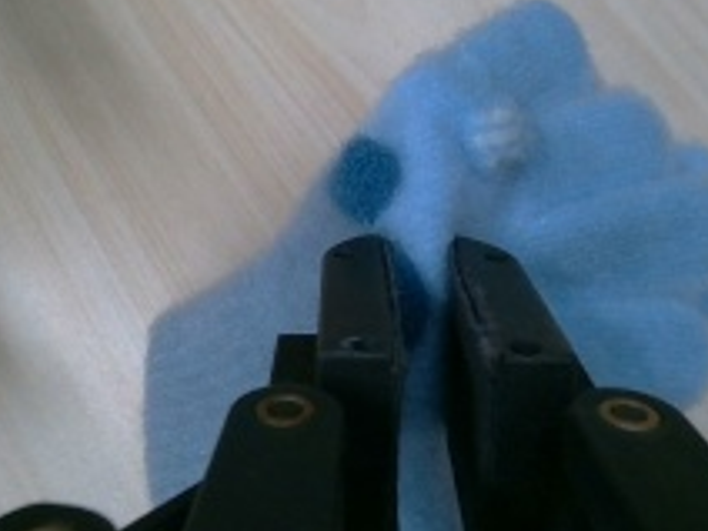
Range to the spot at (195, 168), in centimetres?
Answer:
18.7 cm.
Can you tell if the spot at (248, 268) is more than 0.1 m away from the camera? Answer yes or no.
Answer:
yes
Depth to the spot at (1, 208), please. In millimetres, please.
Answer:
Estimated at 188 mm.
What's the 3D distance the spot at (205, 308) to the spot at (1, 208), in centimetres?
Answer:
About 6.2 cm, straight-line.
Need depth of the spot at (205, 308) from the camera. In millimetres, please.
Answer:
The camera is 179 mm from the spot at (205, 308).
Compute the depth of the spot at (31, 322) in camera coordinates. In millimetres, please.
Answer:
The depth is 183 mm.
